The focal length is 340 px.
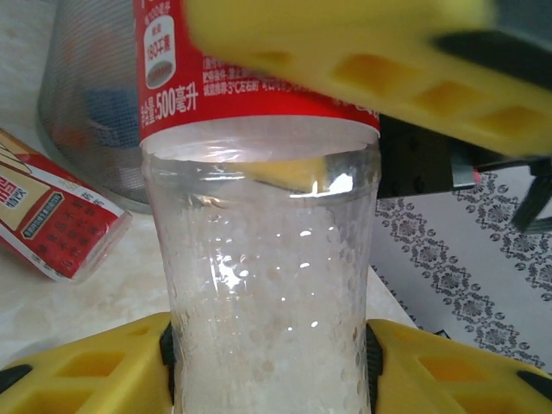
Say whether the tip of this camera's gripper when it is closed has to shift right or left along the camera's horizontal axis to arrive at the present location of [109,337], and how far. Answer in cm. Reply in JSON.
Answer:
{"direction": "left", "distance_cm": 3.7}

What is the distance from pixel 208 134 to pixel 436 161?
84 millimetres

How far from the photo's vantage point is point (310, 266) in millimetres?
71

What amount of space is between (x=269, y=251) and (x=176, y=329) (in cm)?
3.0

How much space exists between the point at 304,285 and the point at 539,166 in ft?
0.261

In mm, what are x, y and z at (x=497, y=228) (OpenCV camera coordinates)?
(372, 31, 551)

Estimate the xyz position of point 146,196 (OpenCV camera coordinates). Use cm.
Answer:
(-12.3, -1.4, 33.7)

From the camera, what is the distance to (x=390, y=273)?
0.664m

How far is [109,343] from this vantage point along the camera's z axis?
73 mm

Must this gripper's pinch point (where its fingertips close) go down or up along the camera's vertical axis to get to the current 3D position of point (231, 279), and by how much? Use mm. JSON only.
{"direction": "up", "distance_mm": 20}

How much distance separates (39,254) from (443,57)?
256 millimetres

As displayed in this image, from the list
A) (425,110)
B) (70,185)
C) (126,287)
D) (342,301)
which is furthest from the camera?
(126,287)

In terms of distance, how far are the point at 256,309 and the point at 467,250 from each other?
2.029 ft

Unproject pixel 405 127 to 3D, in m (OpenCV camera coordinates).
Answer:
(0.051, -0.031, 0.128)

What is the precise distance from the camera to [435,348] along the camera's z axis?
72 mm

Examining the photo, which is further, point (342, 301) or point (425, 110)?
point (342, 301)

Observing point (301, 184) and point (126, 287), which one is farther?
point (126, 287)

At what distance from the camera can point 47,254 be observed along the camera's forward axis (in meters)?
0.223

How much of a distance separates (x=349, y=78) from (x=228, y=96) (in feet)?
0.078

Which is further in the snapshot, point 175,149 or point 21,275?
point 21,275

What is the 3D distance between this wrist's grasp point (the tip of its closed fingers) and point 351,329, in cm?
2.6

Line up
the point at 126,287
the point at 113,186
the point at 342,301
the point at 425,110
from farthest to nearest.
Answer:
the point at 113,186
the point at 126,287
the point at 342,301
the point at 425,110

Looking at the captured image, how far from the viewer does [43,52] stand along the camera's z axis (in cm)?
40.1

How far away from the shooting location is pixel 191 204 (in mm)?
70

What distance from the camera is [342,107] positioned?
0.215ft

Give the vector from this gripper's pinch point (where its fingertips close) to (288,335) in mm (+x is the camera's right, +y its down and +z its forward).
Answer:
(3, -8, -24)

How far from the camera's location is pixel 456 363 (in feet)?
0.229
